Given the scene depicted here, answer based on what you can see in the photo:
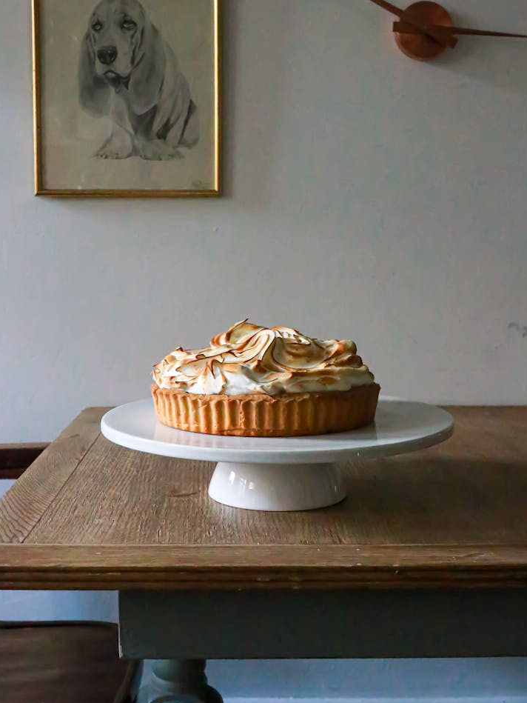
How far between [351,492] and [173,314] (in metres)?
0.67

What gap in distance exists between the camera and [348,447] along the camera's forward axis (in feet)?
2.38

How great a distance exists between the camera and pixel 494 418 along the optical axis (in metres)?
1.34

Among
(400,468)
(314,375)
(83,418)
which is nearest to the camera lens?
(314,375)

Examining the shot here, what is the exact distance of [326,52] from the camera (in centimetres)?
141

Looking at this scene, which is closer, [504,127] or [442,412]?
[442,412]

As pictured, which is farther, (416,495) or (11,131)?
(11,131)

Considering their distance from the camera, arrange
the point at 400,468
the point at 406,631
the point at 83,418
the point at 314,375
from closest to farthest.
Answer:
1. the point at 406,631
2. the point at 314,375
3. the point at 400,468
4. the point at 83,418

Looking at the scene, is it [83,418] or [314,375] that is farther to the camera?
[83,418]

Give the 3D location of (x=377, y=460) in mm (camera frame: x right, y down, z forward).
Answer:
(166, 159, 1071)

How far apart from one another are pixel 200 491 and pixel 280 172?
2.43ft

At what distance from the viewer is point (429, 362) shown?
57.7 inches

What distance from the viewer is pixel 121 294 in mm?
1437

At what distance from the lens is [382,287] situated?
1.45 metres

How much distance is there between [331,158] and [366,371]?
27.1 inches

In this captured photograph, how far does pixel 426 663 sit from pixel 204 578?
1009mm

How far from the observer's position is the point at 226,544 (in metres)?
0.71

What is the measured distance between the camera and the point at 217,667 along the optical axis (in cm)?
148

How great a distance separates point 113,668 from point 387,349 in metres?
0.78

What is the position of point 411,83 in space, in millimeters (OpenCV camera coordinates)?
(287, -521, 1417)

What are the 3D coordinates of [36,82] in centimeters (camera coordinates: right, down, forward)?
(-43, -51, 138)

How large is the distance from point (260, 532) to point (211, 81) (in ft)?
3.13

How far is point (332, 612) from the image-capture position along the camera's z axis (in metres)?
0.68
